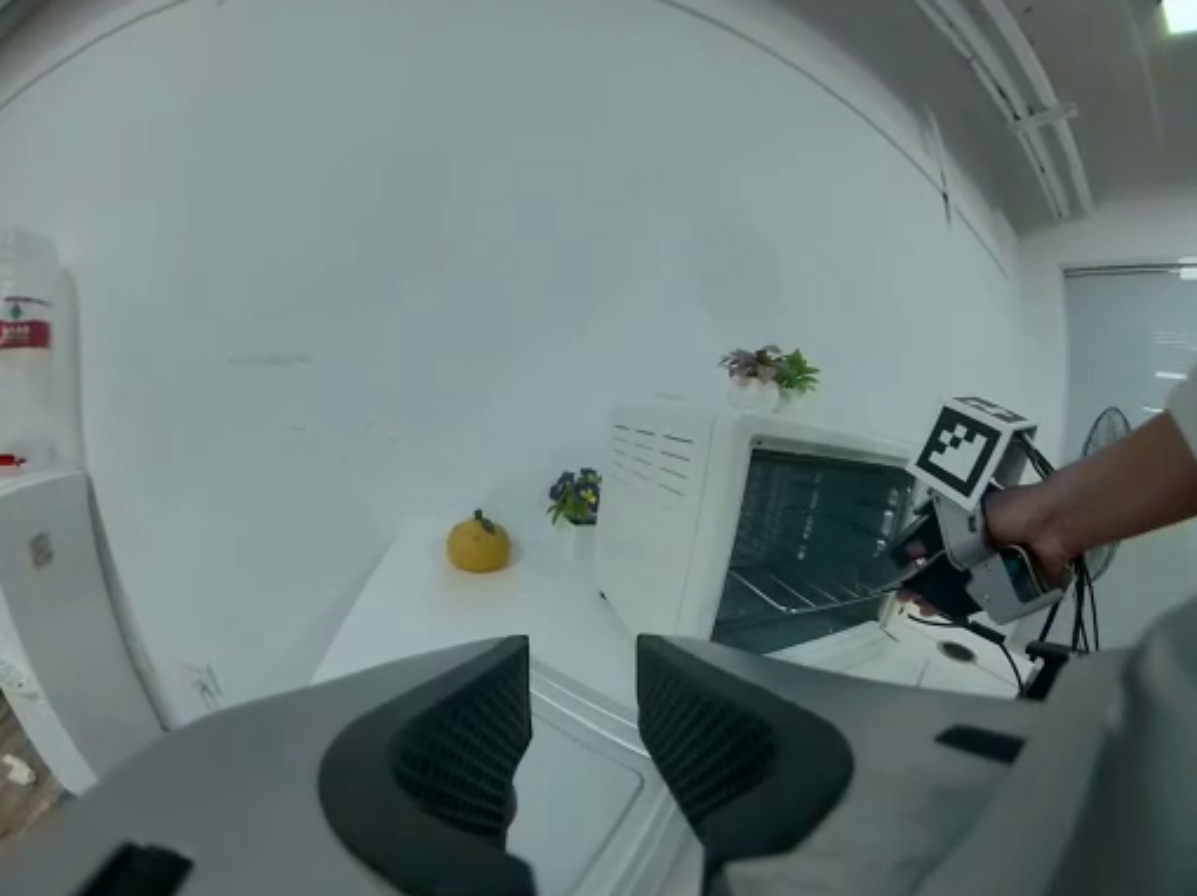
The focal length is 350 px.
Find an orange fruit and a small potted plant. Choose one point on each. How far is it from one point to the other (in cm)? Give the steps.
Orange fruit: at (480, 544), depth ≈ 51.5 cm
Small potted plant: at (579, 497), depth ≈ 59.8 cm
Gap across the image ≈ 16.1 cm
Depth gap = 59.8 - 51.5 = 8.3 cm
Straight-line distance = √(gap across the image² + depth gap²) = √(16.1² + 8.3²) = 18.1 cm
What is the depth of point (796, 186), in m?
0.70
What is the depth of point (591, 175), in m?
0.57
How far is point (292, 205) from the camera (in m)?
0.44
